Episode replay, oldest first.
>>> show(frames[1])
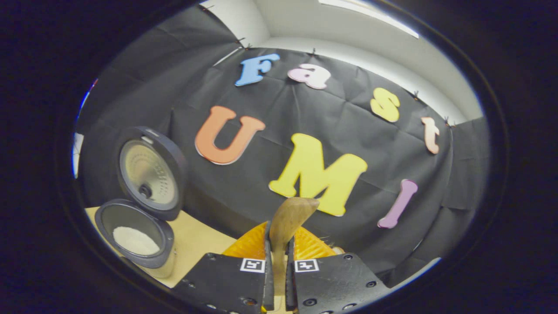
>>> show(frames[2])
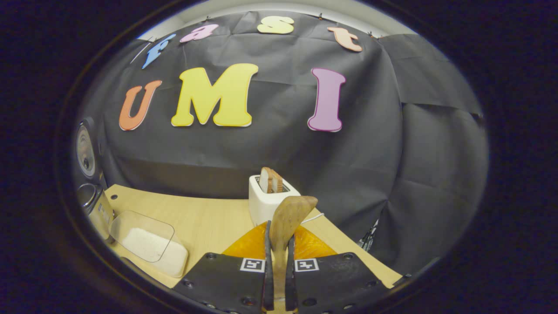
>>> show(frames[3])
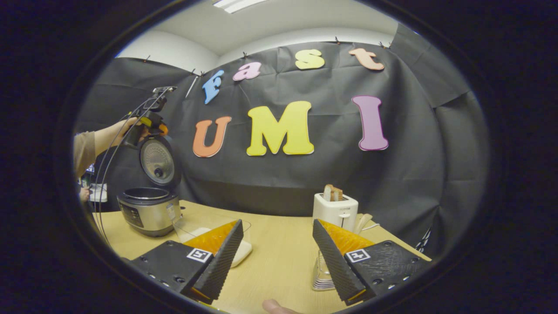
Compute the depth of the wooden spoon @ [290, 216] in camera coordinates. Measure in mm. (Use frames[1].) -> Approximately 97 mm
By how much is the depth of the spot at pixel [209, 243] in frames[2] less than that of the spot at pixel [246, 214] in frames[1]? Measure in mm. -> 275 mm
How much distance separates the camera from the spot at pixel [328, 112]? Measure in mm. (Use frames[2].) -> Approximately 487 mm
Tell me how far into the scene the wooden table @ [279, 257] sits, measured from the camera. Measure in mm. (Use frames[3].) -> Approximately 331 mm
